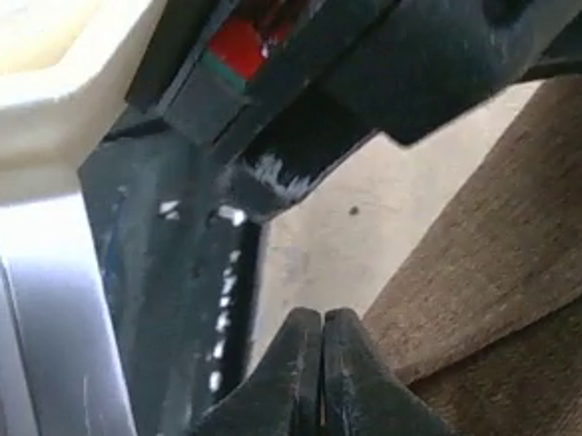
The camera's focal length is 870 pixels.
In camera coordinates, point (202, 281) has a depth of 0.272 m.
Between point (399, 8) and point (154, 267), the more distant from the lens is point (154, 267).
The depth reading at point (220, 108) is 0.107 m.
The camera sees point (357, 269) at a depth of 0.235 m.
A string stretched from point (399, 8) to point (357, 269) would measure 0.162 m.
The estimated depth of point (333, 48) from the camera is 0.083 m.
